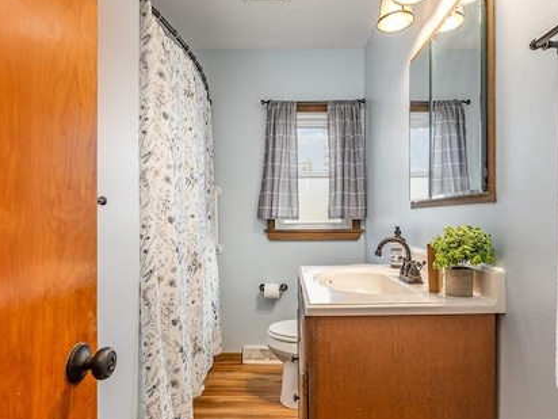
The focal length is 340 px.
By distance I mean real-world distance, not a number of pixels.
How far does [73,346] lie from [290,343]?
5.12ft

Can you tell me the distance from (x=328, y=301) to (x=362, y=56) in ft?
7.80

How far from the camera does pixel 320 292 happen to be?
1.12 meters

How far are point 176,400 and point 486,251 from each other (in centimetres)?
150

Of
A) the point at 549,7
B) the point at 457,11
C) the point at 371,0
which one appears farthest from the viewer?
the point at 371,0

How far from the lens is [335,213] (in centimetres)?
268

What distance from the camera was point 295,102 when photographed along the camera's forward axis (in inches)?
108

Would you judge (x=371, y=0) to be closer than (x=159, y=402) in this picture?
No

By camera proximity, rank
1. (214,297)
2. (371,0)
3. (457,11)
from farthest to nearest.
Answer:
(214,297), (371,0), (457,11)

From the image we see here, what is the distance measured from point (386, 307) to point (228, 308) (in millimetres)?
1994

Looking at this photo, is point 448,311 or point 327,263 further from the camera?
point 327,263

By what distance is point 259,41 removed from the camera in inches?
104

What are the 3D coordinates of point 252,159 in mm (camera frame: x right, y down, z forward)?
(-203, -396, 2788)

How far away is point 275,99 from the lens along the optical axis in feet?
9.13

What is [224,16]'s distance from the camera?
2.33 metres

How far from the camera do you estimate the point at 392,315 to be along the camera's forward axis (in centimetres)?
95

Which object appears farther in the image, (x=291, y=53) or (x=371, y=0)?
(x=291, y=53)

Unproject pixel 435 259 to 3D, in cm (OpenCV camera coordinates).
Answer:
(51, 16, 109)

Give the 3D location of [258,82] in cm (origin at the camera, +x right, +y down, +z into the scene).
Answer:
(-16, -101, 279)

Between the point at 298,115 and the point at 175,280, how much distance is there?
1.73 meters

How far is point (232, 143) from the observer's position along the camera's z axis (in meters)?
2.80

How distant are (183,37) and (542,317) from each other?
269cm

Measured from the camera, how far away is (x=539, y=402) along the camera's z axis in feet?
2.67
